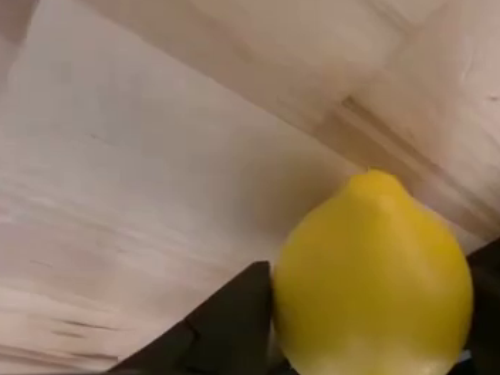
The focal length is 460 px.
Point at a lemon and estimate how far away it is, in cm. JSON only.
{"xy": [371, 274], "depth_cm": 8.4}
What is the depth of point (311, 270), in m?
0.09
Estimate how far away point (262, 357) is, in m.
0.09
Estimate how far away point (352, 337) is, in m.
0.09
